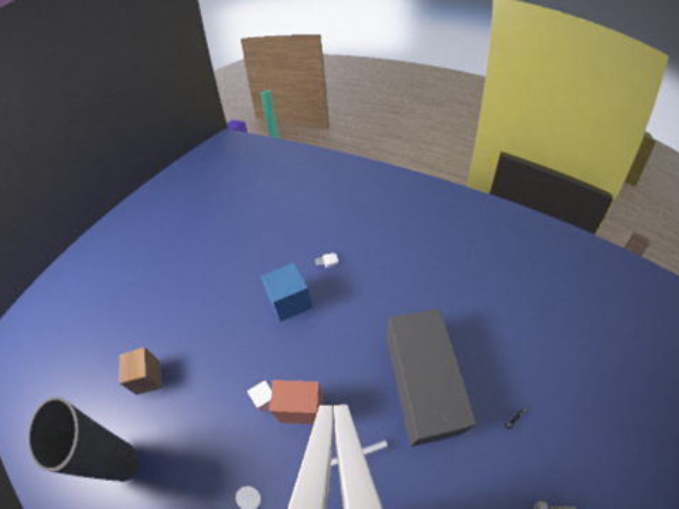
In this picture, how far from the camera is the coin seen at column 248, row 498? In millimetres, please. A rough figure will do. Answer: 242
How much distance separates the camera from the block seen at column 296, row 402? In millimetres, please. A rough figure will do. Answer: 270
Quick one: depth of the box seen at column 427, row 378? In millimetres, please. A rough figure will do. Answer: 281
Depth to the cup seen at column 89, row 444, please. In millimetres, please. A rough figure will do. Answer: 188
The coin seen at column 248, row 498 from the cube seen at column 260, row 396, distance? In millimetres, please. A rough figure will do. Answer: 108
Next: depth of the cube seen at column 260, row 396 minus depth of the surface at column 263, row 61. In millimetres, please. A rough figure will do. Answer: -1957
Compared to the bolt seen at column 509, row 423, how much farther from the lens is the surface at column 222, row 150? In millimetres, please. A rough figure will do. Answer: 431
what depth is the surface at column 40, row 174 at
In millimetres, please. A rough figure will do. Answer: 407
